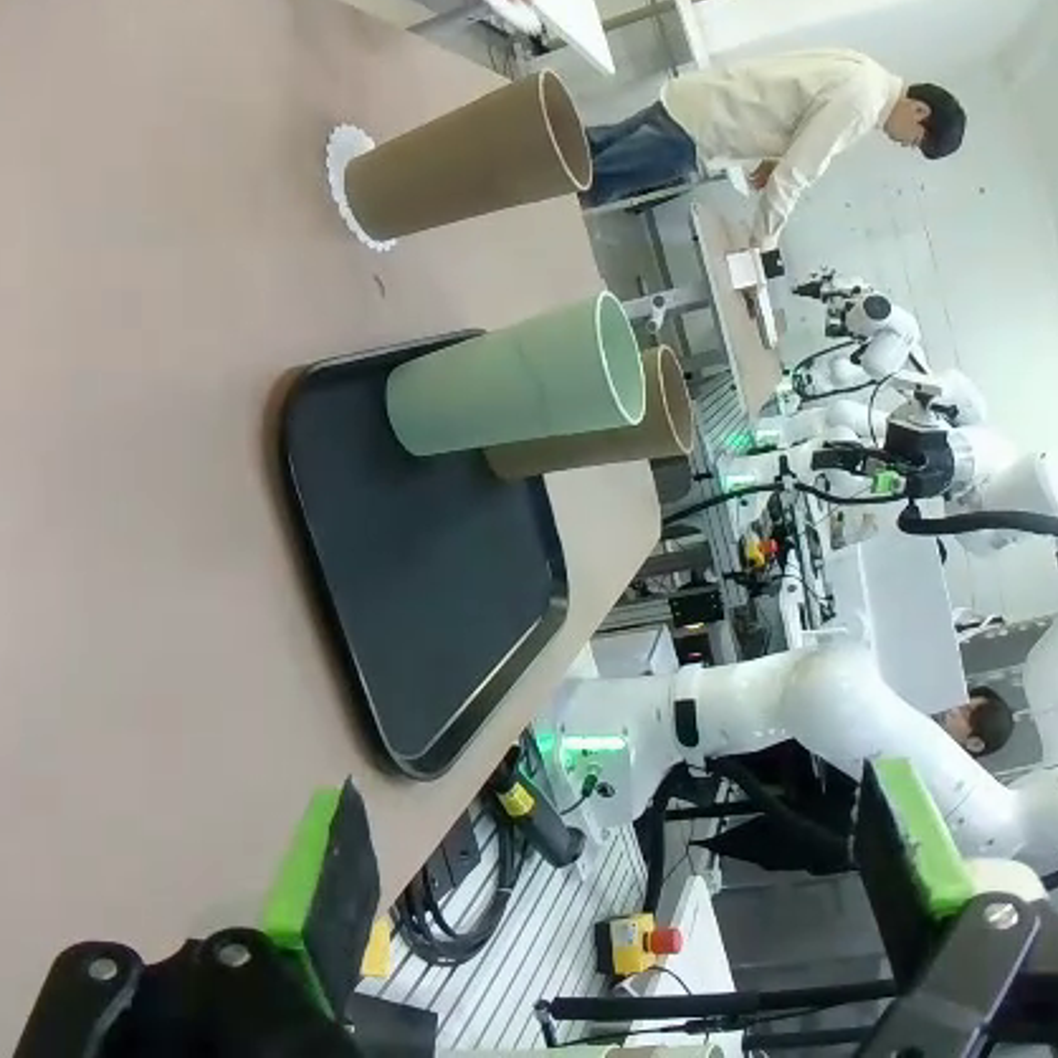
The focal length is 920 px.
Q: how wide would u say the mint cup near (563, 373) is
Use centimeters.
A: Somewhere near 7.4cm.
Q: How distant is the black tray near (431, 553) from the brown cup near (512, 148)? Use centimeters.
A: Straight line: 27.5cm.
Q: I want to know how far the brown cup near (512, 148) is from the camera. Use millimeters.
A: Roughly 559mm from the viewpoint.
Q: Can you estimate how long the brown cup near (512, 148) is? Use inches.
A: 6.7in.
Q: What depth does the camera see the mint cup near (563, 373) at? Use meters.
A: 0.549m from the camera.
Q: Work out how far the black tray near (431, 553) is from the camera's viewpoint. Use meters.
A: I'd estimate 0.622m.
